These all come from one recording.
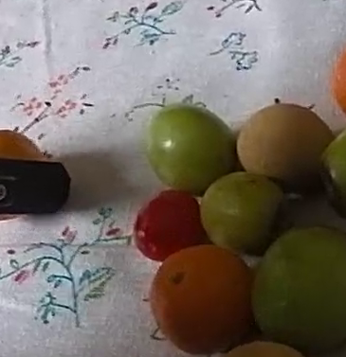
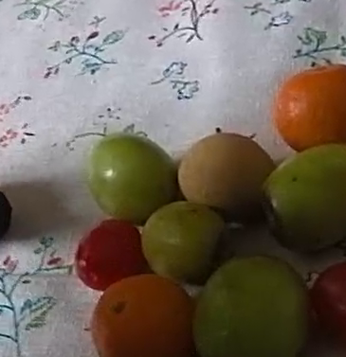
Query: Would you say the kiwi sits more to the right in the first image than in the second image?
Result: yes
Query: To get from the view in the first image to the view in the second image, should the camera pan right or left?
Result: right
